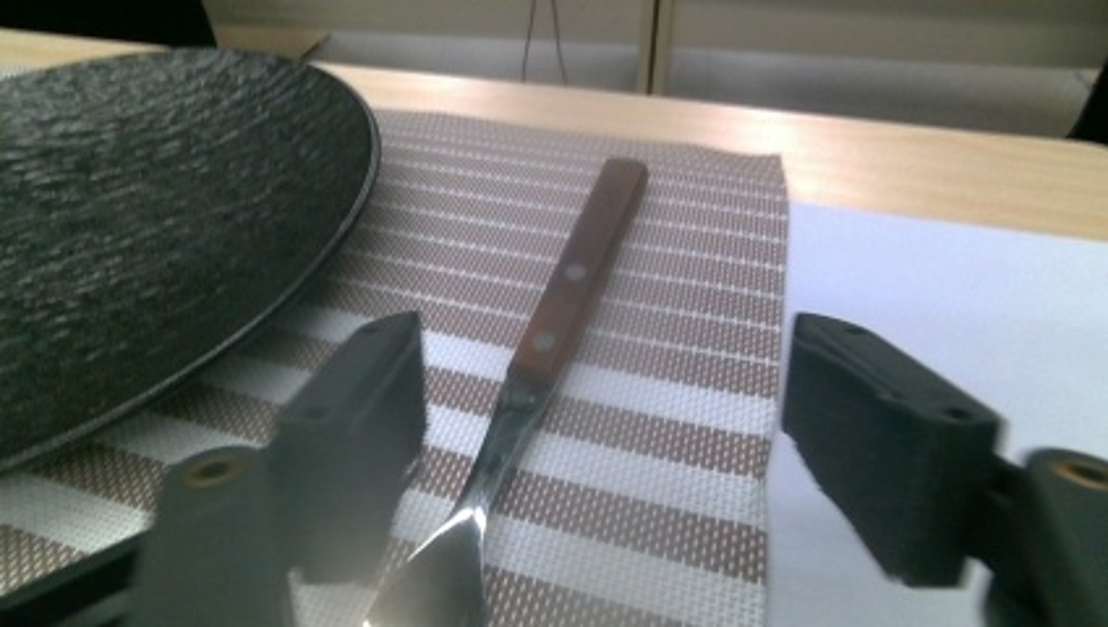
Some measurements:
**Estimate the brown wooden handle's real width, not how big it looks in the image. (Unit: mm) No need to be exact.**
14 millimeters

**Please report the distance between the lens and the dark round plate.
a) 436 millimeters
b) 101 millimeters
c) 210 millimeters**
c) 210 millimeters

